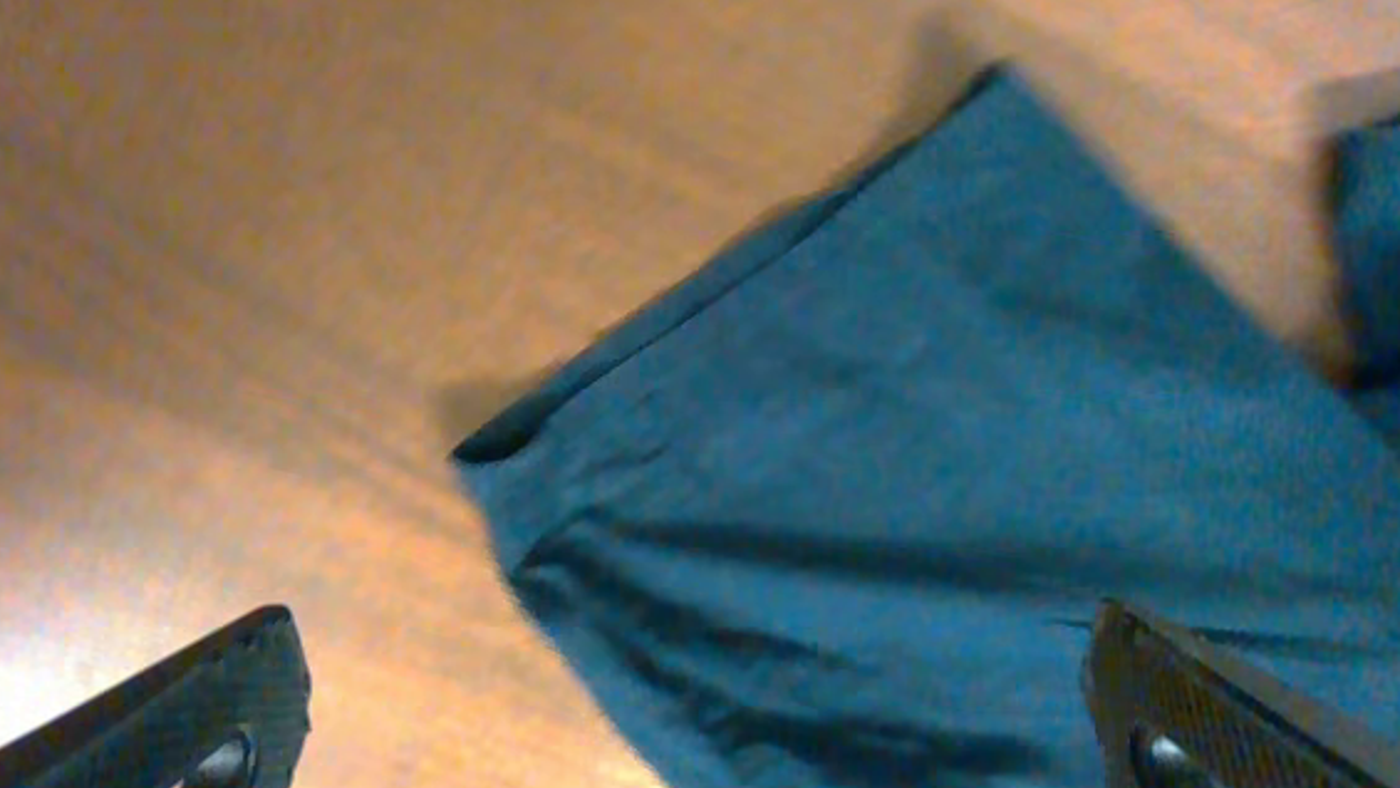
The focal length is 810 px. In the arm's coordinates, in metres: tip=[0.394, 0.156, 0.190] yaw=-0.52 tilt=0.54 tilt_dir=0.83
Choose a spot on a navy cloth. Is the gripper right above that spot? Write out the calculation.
Navy cloth: pixel (950, 424)
Spot straight below the gripper: (624, 488)
Offset right in the image ≈ 0.127 m
Offset up in the image ≈ 0.024 m
Image right, in the arm's axes = (cos(yaw), sin(yaw)) = (cos(-0.52), sin(-0.52)) = (0.868, -0.497)
Image up, in the arm's axes = (-sin(yaw), cos(yaw)) = (0.497, 0.868)
Move = offset right × image right + offset up × image up = 0.127 × (0.868, -0.497) + 0.024 × (0.497, 0.868) = (0.122, -0.042) m
Target = tip + move = (0.394, 0.156) + (0.122, -0.042) = (0.516, 0.114) m
Distance to move = √(0.122² + (-0.042)²) = 0.129 m
Lined up (within 0.02 m)? 0.129 ≥ 0.02, so no
